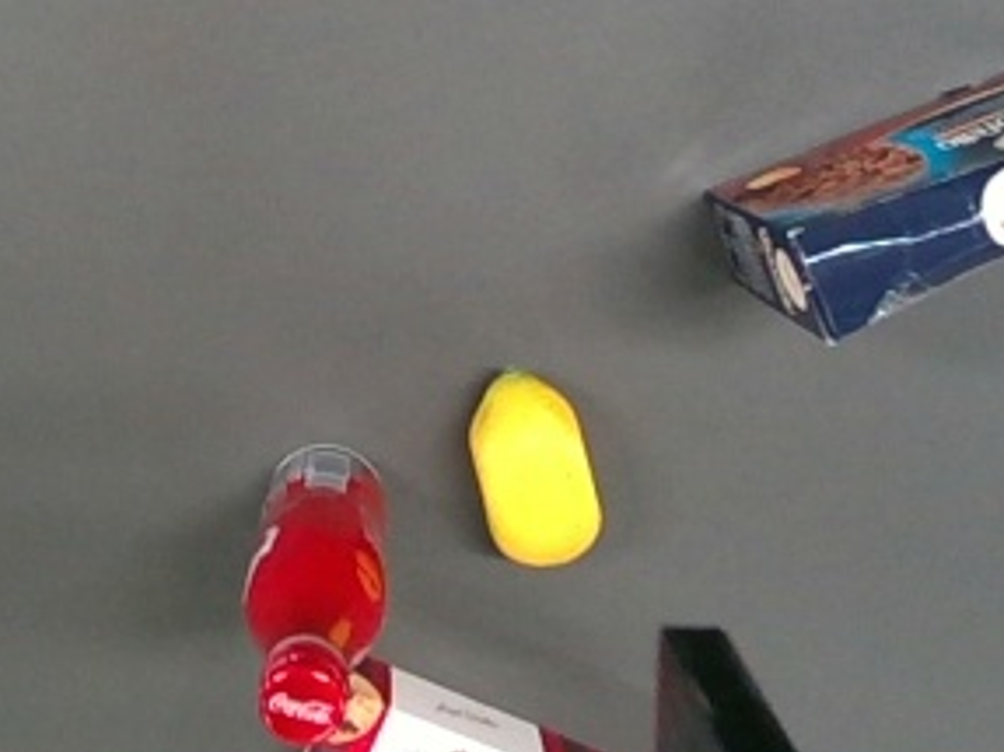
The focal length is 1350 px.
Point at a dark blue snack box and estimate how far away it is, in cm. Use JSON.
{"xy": [911, 204], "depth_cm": 46.5}
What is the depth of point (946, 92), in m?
0.579
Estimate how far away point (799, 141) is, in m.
0.582
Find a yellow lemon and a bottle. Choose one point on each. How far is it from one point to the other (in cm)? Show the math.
Yellow lemon: pixel (529, 449), depth ≈ 55.1 cm
Bottle: pixel (320, 564), depth ≈ 48.1 cm
Difference in the image plane ≈ 9.0 cm
Depth difference = 55.1 - 48.1 = 7.0 cm
Total distance = √(difference in the image plane² + depth difference²) = √(9.0² + 7.0²) = 11.4 cm
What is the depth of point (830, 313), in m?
0.466
